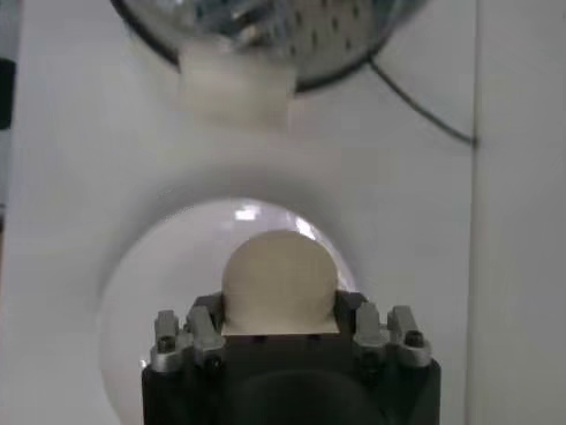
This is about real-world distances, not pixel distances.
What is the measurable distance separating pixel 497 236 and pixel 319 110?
0.287 metres

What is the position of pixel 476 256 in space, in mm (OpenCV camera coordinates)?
(269, 62, 534)

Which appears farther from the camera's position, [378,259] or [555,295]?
[378,259]

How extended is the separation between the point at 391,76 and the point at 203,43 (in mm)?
336

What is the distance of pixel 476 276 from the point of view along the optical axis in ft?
1.746

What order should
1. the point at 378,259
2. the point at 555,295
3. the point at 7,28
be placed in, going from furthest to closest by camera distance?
1. the point at 7,28
2. the point at 378,259
3. the point at 555,295

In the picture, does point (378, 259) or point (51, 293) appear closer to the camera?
point (51, 293)

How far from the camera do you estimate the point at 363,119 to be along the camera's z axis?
0.518m

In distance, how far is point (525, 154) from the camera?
18.62 inches

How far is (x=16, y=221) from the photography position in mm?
419

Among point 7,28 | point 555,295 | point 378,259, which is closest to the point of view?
point 555,295

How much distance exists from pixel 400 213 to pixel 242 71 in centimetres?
32.5

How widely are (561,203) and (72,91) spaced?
0.569m

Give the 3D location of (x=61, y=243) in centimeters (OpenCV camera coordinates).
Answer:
(-25.7, 3.5, 42.8)

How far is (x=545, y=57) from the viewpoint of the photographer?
45.8 centimetres

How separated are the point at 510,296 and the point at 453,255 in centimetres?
8.5

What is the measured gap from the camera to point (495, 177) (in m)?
0.519

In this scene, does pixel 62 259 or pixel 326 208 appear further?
pixel 326 208

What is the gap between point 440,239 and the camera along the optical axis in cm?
53.0

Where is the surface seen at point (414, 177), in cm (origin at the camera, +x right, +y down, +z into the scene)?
(18.0, -4.8, 52.8)

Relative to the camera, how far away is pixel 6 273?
0.413m

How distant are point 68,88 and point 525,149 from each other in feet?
1.824

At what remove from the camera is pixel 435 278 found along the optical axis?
1.725 ft
